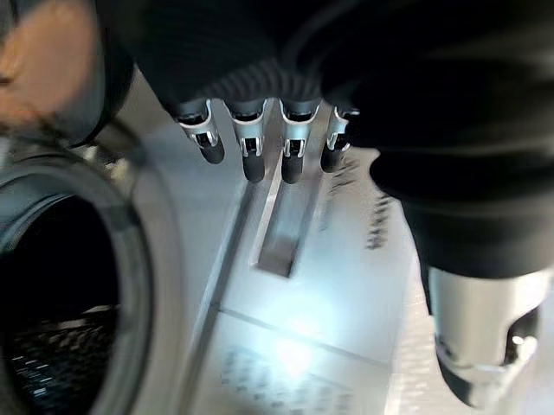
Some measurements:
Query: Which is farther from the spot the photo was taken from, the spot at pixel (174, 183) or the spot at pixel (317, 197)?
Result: spot at pixel (174, 183)
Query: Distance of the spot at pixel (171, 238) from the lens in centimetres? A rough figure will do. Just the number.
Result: 26
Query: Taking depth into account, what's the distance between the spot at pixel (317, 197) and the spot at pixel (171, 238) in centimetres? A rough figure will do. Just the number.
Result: 14
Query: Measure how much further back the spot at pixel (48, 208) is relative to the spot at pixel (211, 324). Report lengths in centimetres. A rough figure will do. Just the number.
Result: 14
